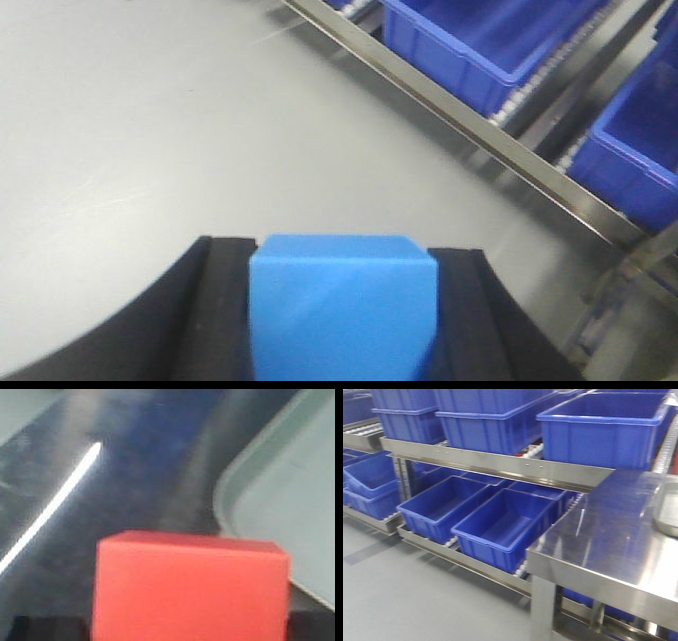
Relative to the camera, the shiny brushed-steel counter near (29, 499) is deeper than the red block near (188, 629) by 0.27 m.
Looking at the surface at (145, 401) and the surface at (248, 554), the camera sits closer to the surface at (248, 554).
Comparing how far the surface at (73, 559) and the surface at (85, 415) are from the camera, the farther is the surface at (85, 415).
From the viewpoint of this photo, the surface at (88, 441) is 0.39 m away.
A straight line from the surface at (60, 459) to the surface at (248, 554) would be 0.30 m long.
Of the surface at (192, 611) and the surface at (60, 459), the lower depth value goes to the surface at (192, 611).
